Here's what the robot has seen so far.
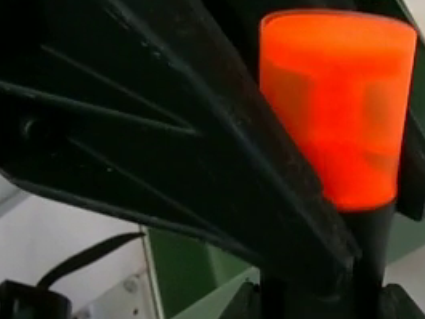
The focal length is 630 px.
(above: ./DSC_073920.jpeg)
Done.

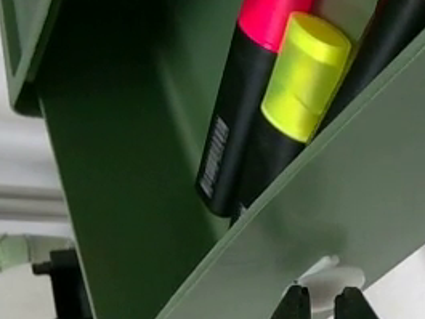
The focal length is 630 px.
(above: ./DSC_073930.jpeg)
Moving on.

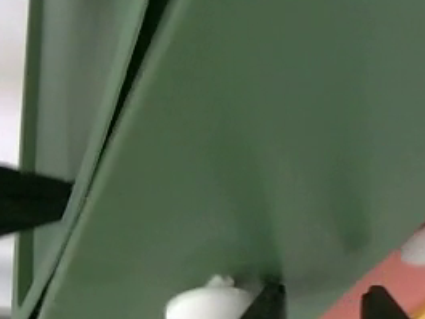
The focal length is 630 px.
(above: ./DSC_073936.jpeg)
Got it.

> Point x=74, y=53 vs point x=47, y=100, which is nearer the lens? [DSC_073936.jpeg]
Point x=74, y=53
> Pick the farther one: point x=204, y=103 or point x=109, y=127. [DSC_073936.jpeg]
Point x=109, y=127
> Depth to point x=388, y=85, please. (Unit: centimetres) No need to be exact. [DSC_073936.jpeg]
~10 cm
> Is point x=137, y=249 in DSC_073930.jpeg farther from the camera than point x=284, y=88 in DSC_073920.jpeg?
Yes
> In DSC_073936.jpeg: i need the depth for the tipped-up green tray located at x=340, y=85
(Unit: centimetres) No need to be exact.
~10 cm
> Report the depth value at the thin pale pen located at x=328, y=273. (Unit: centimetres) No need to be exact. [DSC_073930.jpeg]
~14 cm
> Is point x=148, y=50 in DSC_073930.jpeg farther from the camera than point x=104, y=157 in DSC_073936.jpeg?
Yes
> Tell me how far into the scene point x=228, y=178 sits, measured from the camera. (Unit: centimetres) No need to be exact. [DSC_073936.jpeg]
~12 cm
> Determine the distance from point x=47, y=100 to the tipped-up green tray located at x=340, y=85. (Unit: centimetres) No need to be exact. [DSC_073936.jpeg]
~16 cm
